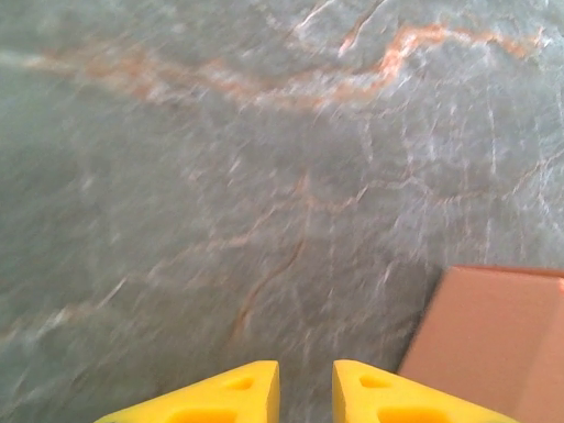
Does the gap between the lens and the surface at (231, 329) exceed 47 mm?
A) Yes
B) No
A)
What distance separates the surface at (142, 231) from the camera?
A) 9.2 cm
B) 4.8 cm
A)
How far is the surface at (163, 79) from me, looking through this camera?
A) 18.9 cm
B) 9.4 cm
B)
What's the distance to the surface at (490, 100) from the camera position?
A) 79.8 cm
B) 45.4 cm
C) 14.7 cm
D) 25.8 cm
C)
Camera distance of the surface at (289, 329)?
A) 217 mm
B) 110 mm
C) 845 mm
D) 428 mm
B)
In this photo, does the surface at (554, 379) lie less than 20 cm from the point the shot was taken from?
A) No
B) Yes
B)
